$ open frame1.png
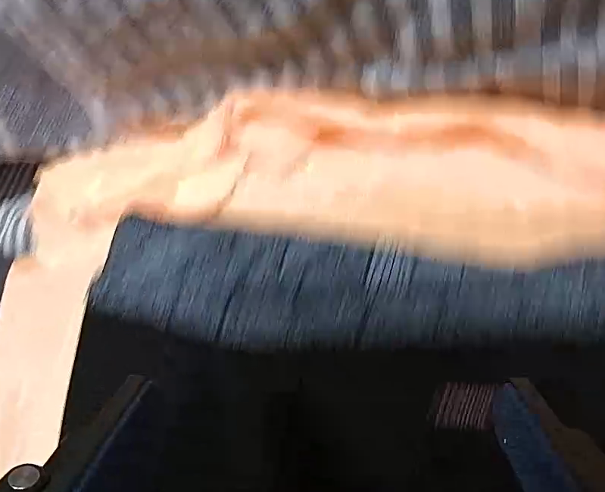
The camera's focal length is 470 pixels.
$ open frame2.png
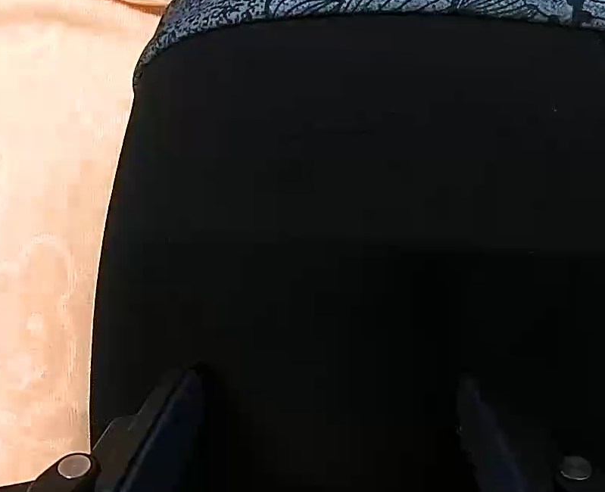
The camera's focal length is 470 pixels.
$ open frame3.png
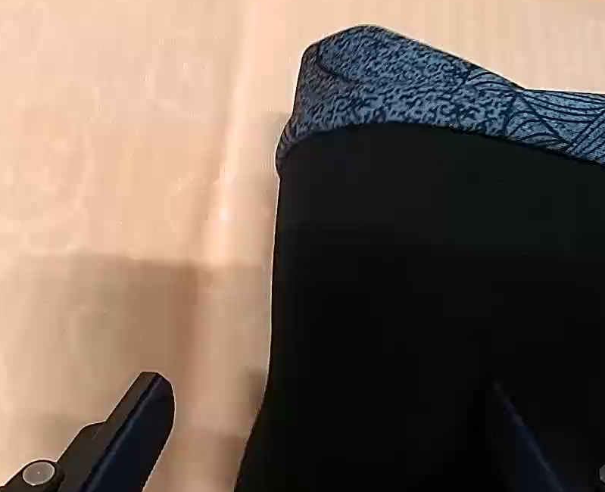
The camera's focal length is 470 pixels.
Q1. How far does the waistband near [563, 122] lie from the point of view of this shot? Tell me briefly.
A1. About 4.1 in.

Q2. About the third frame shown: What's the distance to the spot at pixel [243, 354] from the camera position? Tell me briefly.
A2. Approximately 6.8 in.

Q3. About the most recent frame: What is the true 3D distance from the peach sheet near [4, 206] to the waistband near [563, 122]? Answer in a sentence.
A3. It's about 7.6 in.

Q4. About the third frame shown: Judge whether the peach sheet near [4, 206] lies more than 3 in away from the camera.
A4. Yes

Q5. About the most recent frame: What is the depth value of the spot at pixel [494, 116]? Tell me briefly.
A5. 4.2 in from the camera.

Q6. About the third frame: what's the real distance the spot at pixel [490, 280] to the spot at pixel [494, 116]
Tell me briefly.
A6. approx 1.6 in

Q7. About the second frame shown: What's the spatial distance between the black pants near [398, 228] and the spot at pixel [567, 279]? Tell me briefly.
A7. Close to 1.9 in.

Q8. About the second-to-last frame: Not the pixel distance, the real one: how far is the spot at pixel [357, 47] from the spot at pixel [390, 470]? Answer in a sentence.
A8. I'd say 4.5 in.

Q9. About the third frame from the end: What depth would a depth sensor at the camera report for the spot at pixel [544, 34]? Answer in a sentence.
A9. I'd say 5.5 in.

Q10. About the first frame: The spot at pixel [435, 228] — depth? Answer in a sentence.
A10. I'd estimate 6.6 in.

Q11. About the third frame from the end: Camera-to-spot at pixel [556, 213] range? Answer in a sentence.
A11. The camera is 6.2 in from the spot at pixel [556, 213].

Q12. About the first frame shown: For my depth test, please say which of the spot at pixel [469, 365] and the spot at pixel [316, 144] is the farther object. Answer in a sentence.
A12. It would be the spot at pixel [316, 144].

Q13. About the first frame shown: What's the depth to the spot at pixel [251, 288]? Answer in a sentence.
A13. It's roughly 7.0 in from the lens.

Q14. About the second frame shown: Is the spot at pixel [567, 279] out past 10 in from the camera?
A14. No

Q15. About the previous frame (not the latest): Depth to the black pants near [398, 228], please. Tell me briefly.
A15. Roughly 4.5 in.

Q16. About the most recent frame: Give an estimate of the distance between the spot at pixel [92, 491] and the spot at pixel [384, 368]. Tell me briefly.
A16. Close to 2.7 in.

